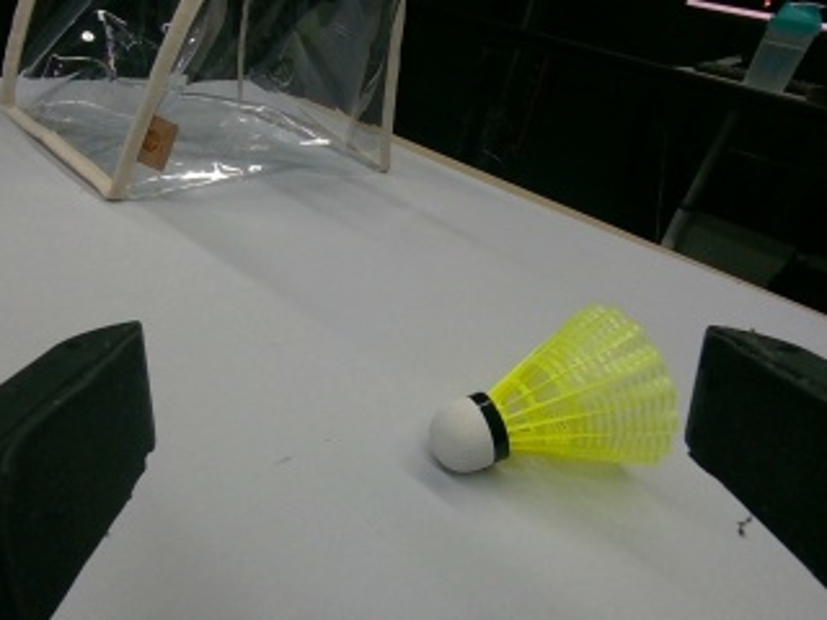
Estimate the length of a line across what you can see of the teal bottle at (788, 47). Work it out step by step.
Real size ≈ 7.1 cm
Edge pixels: (764, 34), (802, 56)
Size in the image = √((802 - 764)² + (56 - 34)²) = 44 px
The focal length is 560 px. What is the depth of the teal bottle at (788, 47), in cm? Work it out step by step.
Distance from the camera = focal length × real size / size in the image = 560 × 7.1 / 44 = 90.4 cm
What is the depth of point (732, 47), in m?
1.311
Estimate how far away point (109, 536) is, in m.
0.164
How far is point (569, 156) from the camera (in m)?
1.830
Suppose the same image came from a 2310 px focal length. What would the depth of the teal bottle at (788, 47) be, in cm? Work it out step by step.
Distance from the camera = focal length × real size / size in the image = 2310 × 7.1 / 44 = 372.8 cm
